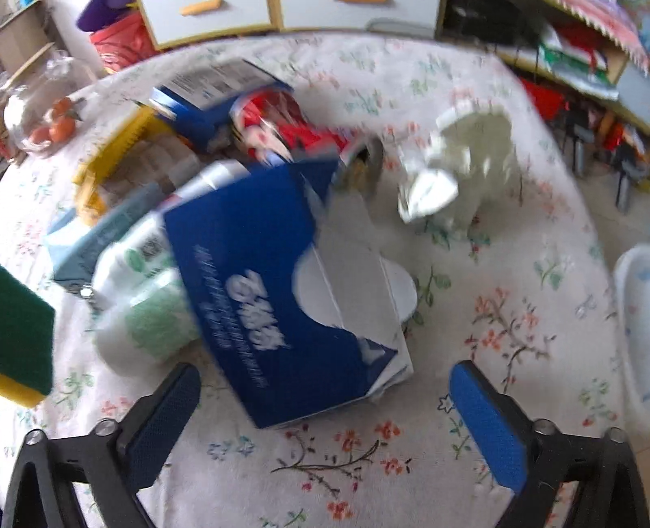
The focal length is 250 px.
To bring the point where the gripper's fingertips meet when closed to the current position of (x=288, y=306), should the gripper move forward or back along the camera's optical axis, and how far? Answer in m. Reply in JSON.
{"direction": "back", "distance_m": 0.025}

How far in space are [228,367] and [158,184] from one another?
0.412 ft

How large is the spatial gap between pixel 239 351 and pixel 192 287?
0.03 metres

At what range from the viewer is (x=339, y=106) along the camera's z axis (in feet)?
0.82

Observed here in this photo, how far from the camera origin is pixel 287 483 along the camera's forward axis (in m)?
0.13

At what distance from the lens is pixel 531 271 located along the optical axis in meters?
0.17

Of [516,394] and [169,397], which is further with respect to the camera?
[516,394]

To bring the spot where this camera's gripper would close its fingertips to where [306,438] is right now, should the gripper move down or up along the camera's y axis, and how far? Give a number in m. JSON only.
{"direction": "down", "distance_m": 0.064}

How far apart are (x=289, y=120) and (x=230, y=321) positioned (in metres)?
0.13

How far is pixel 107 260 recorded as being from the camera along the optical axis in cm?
12.3

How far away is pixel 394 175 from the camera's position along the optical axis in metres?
0.21

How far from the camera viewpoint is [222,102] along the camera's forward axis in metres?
0.17

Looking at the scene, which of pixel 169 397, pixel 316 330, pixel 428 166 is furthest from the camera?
pixel 428 166

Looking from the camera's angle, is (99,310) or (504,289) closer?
(99,310)

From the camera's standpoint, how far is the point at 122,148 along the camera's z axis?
0.15 meters

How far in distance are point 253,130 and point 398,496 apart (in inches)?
9.83

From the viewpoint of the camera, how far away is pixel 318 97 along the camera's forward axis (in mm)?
259

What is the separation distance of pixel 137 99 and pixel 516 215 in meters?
0.52

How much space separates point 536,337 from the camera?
0.501 ft

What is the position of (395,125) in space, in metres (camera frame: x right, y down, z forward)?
(0.072, -0.140, 0.236)

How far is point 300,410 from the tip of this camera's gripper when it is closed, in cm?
3.5

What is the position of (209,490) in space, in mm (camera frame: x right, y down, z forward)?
(-74, 146, 125)

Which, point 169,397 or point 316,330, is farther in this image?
point 316,330

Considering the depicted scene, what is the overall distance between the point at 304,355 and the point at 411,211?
106 millimetres

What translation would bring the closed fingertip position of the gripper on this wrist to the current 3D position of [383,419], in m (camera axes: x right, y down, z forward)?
(0.036, 0.053, 0.014)

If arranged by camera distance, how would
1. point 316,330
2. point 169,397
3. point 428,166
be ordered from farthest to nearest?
point 428,166, point 316,330, point 169,397

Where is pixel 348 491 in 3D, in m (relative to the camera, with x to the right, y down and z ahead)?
(0.016, 0.134, 0.125)
